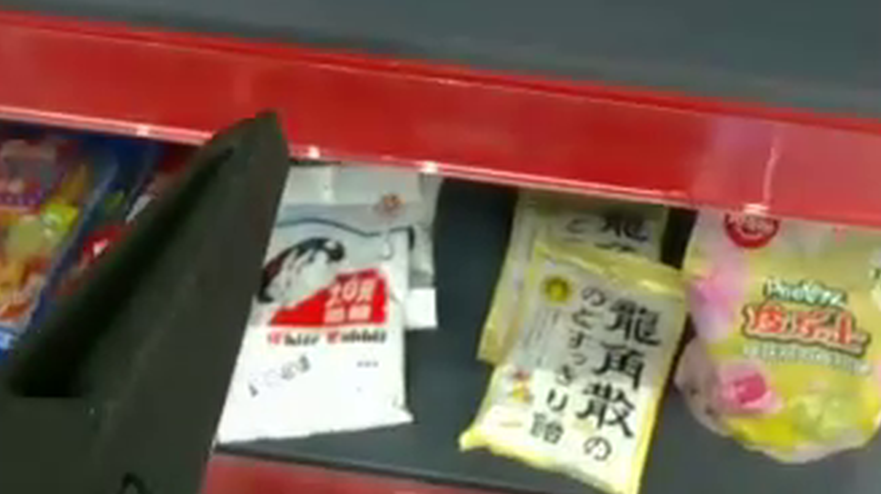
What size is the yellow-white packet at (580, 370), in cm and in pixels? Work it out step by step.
True size ~ 18.8 cm
Edge pixels: (548, 467), (619, 253)
Size in pixels = sqrt((619 - 548)**2 + (467 - 253)**2) = 225 px
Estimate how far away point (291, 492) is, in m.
0.655
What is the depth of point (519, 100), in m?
0.305
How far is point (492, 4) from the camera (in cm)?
32.5
